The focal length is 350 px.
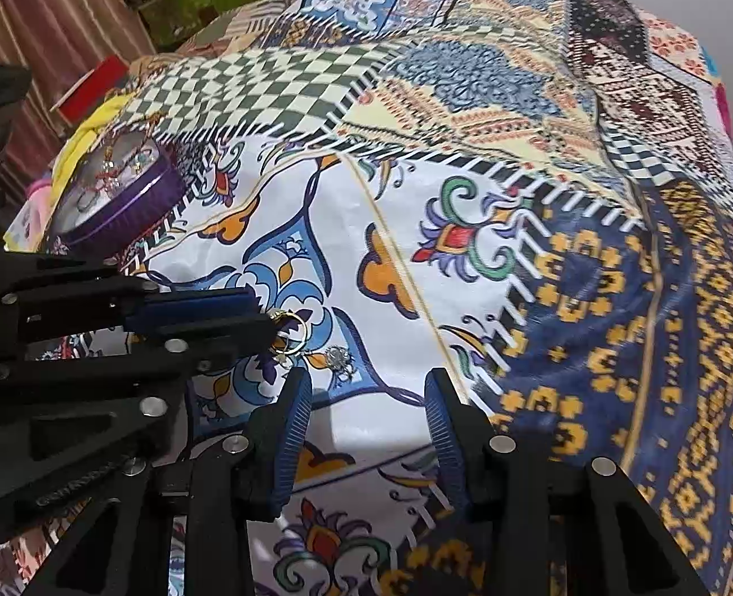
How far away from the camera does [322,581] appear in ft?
0.33

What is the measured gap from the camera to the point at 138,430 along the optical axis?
0.07 m

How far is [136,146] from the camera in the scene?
193 mm

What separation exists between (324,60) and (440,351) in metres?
0.21

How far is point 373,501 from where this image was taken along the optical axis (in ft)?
0.38

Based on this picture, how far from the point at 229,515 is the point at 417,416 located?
91mm

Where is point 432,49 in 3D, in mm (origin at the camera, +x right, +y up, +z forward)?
(53, 195, 220)

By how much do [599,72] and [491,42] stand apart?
21.0 centimetres

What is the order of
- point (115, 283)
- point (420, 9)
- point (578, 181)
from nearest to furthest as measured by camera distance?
point (115, 283), point (578, 181), point (420, 9)

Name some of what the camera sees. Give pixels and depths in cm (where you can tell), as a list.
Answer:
- purple tin (141,197): 17.6 cm
- gold ring (292,332)

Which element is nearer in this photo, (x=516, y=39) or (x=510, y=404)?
(x=510, y=404)

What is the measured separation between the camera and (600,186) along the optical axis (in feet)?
0.44

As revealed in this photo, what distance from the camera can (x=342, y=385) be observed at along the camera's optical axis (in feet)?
0.46

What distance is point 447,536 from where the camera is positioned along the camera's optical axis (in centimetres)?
8.9

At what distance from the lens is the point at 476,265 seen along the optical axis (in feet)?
0.46

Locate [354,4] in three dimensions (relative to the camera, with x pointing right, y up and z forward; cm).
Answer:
(-1.5, 41.2, 36.1)

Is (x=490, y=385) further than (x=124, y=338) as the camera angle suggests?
No

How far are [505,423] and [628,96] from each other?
0.45 meters
